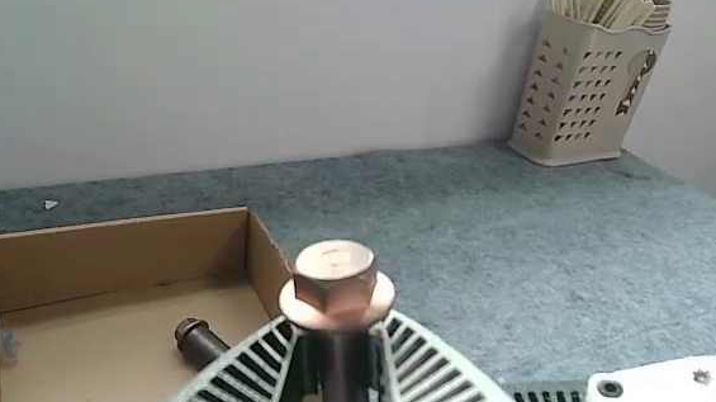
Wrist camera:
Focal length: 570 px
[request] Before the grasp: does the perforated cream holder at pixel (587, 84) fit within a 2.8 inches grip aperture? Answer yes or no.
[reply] no
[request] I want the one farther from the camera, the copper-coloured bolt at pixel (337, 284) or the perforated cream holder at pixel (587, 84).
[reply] the perforated cream holder
